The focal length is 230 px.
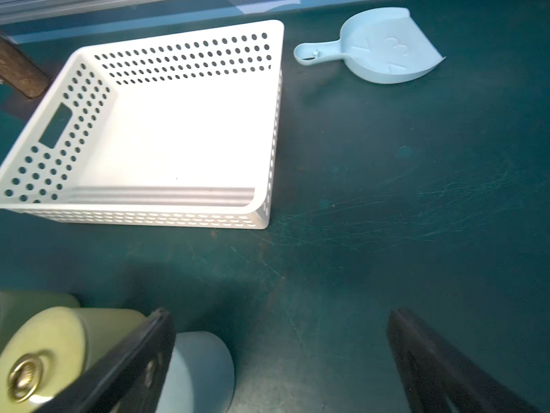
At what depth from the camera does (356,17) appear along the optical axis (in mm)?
369

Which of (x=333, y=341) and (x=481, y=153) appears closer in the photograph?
(x=333, y=341)

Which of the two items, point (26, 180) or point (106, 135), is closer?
point (26, 180)

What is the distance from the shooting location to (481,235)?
0.25 m

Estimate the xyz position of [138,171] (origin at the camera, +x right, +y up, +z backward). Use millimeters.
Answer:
(-209, 51, -353)

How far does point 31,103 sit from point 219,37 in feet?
1.49

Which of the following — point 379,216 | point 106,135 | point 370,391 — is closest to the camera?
point 370,391

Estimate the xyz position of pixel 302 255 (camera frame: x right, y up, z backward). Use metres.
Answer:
(0.032, -0.051, -0.269)

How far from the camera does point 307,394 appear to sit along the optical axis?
222 mm

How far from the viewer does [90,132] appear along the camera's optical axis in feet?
1.22

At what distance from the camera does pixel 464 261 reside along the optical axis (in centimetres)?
24.0

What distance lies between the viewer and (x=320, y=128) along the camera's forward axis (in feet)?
1.08

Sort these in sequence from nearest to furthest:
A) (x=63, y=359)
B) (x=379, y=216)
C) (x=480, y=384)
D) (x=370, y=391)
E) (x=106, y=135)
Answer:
(x=480, y=384) → (x=63, y=359) → (x=370, y=391) → (x=379, y=216) → (x=106, y=135)

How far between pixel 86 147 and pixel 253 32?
31.0 centimetres

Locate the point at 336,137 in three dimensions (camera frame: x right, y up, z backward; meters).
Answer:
(0.086, 0.091, -0.320)

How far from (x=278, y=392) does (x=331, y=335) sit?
0.07 metres

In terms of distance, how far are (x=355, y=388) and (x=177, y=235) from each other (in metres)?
0.25

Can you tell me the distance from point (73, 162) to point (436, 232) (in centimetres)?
50.3

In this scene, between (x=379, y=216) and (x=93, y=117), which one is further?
(x=93, y=117)

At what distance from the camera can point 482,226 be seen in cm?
24.9

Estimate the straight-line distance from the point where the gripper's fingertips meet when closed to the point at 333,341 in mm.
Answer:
166

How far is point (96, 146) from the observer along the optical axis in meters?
0.38

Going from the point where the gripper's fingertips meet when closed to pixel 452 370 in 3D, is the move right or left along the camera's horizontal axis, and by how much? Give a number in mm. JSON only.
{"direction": "right", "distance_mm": 38}

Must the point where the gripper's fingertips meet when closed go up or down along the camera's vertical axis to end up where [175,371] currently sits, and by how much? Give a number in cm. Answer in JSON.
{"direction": "down", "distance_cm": 5.8}

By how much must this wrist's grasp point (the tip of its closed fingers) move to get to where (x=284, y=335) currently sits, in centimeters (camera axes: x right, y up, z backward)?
(0.5, -7.6, -14.7)

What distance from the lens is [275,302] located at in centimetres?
25.6

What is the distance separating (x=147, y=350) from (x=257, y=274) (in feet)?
0.64
